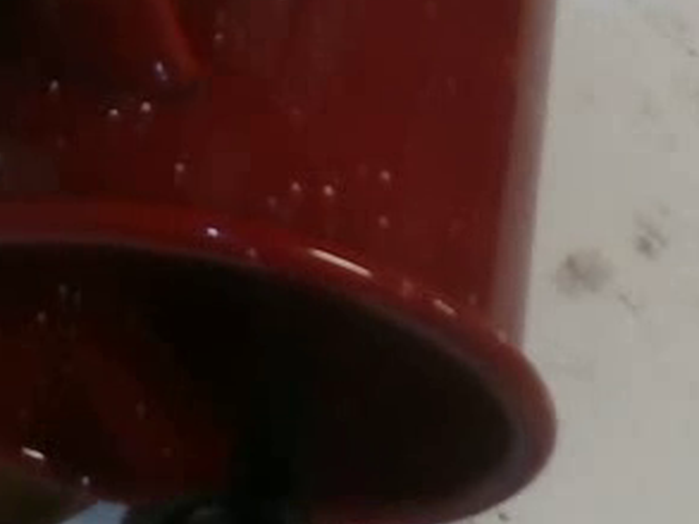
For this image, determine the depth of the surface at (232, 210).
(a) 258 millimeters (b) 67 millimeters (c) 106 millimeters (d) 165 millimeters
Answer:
(d)
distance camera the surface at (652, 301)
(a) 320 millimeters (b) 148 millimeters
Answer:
(a)
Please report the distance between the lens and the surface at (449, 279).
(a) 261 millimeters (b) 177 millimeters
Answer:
(b)
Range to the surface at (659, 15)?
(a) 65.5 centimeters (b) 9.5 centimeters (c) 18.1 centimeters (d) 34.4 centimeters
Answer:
(d)
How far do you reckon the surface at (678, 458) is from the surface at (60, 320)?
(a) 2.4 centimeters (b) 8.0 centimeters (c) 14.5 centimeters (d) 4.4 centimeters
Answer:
(c)
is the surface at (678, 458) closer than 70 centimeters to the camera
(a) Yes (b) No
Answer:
(a)
